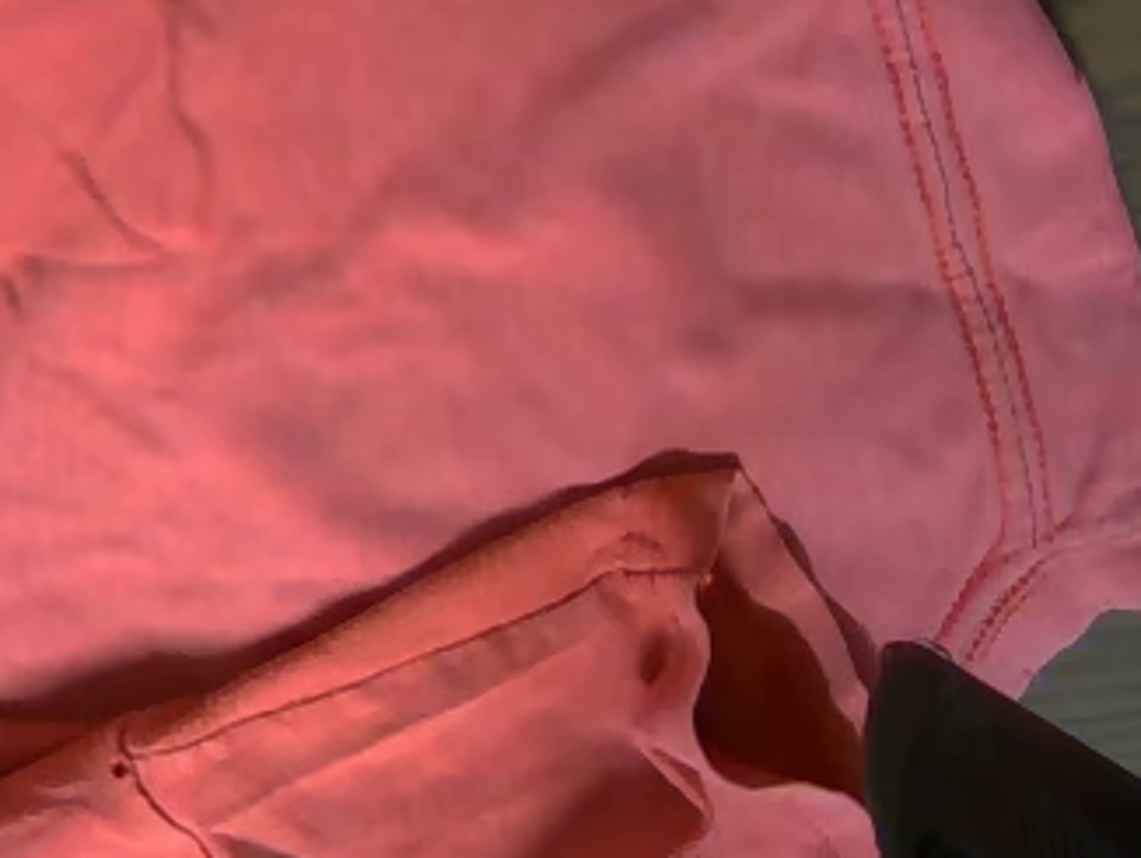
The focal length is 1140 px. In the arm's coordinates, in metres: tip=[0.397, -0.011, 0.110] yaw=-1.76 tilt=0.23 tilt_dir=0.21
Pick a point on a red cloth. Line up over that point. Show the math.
Red cloth: pixel (162, 134)
Going straight down, the gripper lands at: (469, 371)
Offset right in the image ≈ -0.056 m
Offset up in the image ≈ 0.043 m
Image right, in the arm's axes = (cos(yaw), sin(yaw)) = (cos(-1.76), sin(-1.76)) = (-0.188, -0.982)
Image up, in the arm's axes = (-sin(yaw), cos(yaw)) = (0.982, -0.188)
Move = offset right × image right + offset up × image up = -0.056 × (-0.188, -0.982) + 0.043 × (0.982, -0.188) = (0.053, 0.047) m
New position = tip + move = (0.397, -0.011) + (0.053, 0.047) = (0.450, 0.036) m
Distance to move = √(0.053² + 0.047²) = 0.071 m
Lined up before moving (within 0.02 m)? 0.071 ≥ 0.02, so no
